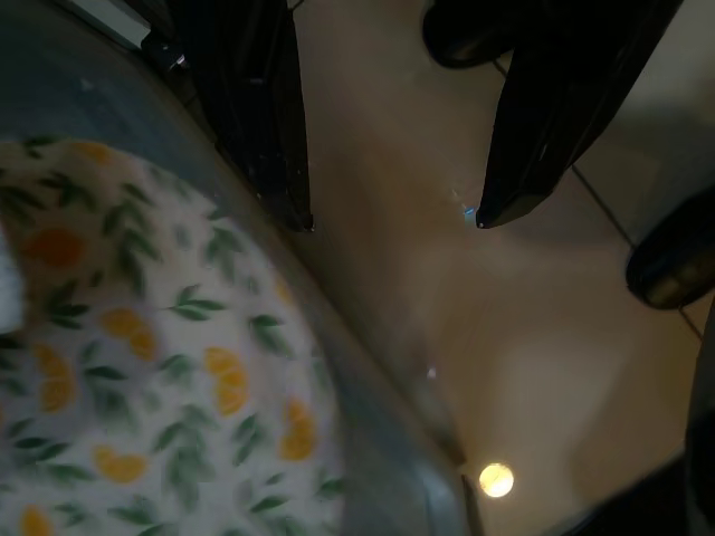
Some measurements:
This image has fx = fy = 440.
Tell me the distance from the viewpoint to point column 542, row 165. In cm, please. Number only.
8
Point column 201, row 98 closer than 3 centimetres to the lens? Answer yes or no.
No.
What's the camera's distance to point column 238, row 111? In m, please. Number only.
0.07
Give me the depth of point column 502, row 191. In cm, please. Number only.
10
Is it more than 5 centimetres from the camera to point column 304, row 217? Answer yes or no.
Yes.
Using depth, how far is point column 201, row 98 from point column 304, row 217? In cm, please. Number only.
4
